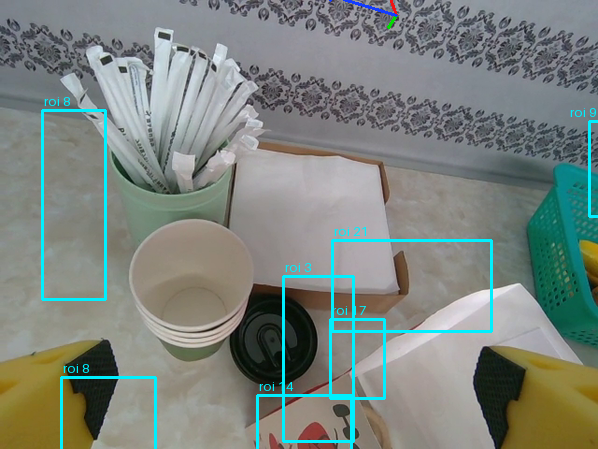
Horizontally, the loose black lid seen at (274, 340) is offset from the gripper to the left.
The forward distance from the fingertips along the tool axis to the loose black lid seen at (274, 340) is 9.0in.
